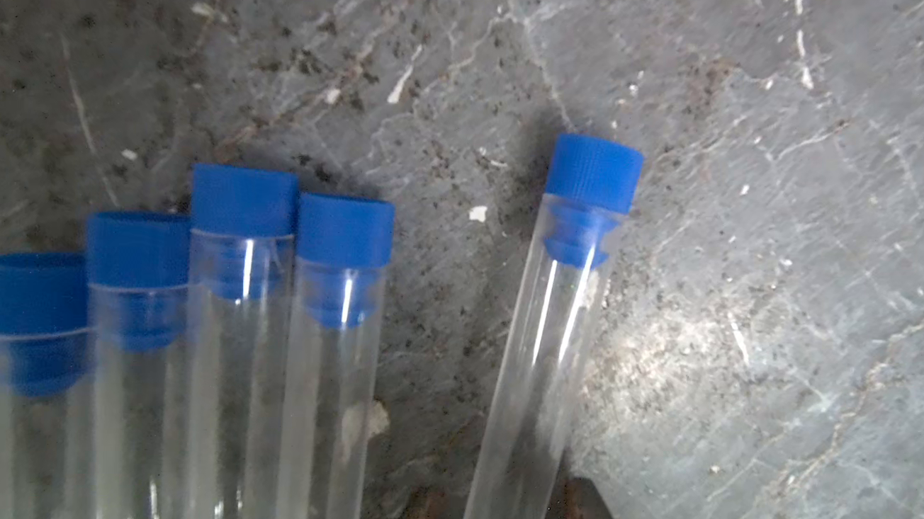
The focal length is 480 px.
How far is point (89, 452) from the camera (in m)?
0.09
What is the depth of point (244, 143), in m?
0.09
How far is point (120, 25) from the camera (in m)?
0.08
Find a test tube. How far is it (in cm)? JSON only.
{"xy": [596, 168], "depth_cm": 8.3}
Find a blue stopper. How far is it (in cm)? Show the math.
Position in the image: (34, 292)
Endpoints: (33, 253), (33, 396)
Apparent size = 396 − 253 = 143 px
True size ≈ 2.3 cm
Depth = focal length × true size / apparent size = 480 × 2.3 / 143 = 7.7 cm
